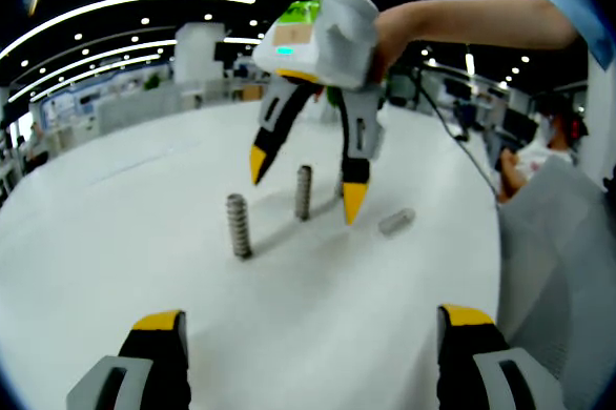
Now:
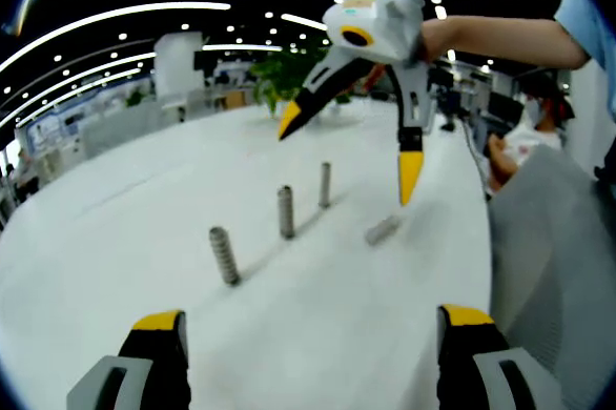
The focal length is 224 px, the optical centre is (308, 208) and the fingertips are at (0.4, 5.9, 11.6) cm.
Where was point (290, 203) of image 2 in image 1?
[309, 183]
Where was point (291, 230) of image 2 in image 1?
[307, 212]
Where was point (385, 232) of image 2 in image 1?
[399, 224]
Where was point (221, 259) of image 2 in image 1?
[235, 228]
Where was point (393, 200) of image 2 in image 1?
[407, 196]
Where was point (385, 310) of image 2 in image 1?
[395, 299]
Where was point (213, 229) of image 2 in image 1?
[232, 196]
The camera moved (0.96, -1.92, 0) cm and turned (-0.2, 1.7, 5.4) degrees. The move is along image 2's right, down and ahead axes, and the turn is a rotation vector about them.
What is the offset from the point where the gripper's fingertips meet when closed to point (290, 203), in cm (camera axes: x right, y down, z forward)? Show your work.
Match in image 1: (309, 183)
Lens distortion: small
Without the rotation = (309, 183) rotated by (0.2, -1.7, -5.4) degrees = (300, 183)
Shift in y = 183 - 203 = -20 px
Pixels from centre = 183 - 208 = -25 px
Depth = (focal length * move down - pixels from centre * move ahead) / shift = (224 * (-1.92) - (-25) * 0) / (-20) = (-430.08 - 0) / (-20) = -430.08 / (-20) = 21.5 cm
Right of the camera = (x - centre x) * depth / focal length = (290 - 308) * 21.5 / 224 = -1.7 cm
Down from the camera = (y - centre y) * depth / focal length = (203 - 208) * 21.5 / 224 = -0.5 cm
Offset = (right, down, depth) - fingertips = (-1.7, -0.5, 21.5) - (0.4, 5.9, 11.6) = (-2.1, -6.4, 9.9) cm
Between the fingers? no
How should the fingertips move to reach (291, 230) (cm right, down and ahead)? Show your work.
Match in image 1: (307, 212)
Lens distortion: small
Without the rotation = (307, 212) rotated by (0.2, -1.7, -5.4) degrees = (301, 212)
Shift in y = 212 - 230 = -18 px
Pixels from centre = 212 - 208 = 4 px
Depth = (focal length * move down - pixels from centre * move ahead) / shift = (224 * (-1.92) - 4 * 0) / (-18) = (-430.08 - 0) / (-18) = -430.08 / (-18) = 23.9 cm
Right of the camera = (x - centre x) * depth / focal length = (291 - 308) * 23.9 / 224 = -1.8 cm
Down from the camera = (y - centre y) * depth / focal length = (230 - 208) * 23.9 / 224 = 2.3 cm
Offset = (right, down, depth) - fingertips = (-1.8, 2.3, 23.9) - (0.4, 5.9, 11.6) = (-2.2, -3.6, 12.3) cm
Between the fingers? no
